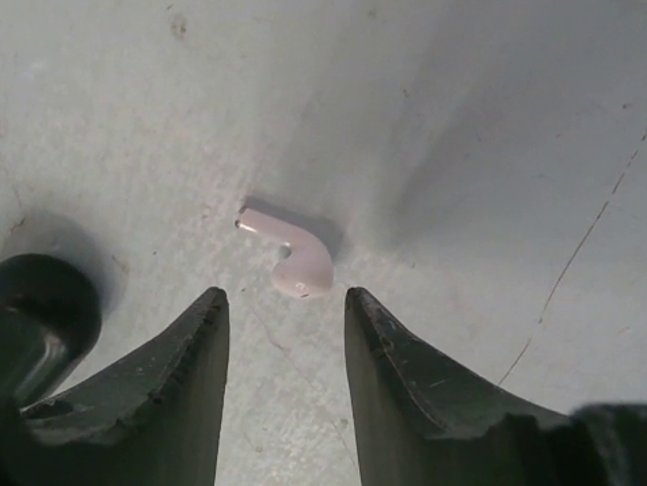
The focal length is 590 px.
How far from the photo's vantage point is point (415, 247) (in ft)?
0.516

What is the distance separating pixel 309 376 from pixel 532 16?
0.121 meters

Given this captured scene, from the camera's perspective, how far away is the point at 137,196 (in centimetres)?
16.6

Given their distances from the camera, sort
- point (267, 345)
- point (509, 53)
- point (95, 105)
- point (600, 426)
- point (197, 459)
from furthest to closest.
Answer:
point (267, 345), point (95, 105), point (509, 53), point (197, 459), point (600, 426)

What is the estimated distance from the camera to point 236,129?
0.150 metres

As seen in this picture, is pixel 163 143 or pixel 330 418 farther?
pixel 330 418

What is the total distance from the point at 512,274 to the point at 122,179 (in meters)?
0.110

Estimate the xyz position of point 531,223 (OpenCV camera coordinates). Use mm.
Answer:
(51, -5, 148)

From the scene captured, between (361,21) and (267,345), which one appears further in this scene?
(267,345)

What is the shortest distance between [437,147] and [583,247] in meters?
0.045

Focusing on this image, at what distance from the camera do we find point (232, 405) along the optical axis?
0.664ft

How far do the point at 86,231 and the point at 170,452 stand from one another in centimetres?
11.6

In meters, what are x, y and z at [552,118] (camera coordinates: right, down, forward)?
(0.052, -0.028, 0.134)

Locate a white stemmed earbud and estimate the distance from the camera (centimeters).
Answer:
(308, 261), 16.5 centimeters

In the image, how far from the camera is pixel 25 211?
176 millimetres

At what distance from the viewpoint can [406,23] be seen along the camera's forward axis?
12.9 cm

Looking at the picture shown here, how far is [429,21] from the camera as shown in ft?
0.421

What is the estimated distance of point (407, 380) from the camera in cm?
8.7
